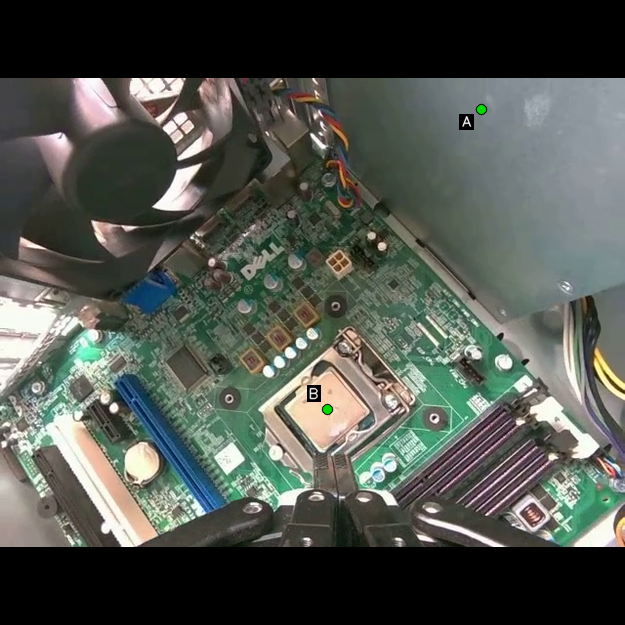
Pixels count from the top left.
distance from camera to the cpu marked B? 19.2 cm.
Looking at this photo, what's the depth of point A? 10.1 cm.
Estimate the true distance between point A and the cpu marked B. 14.1 cm.
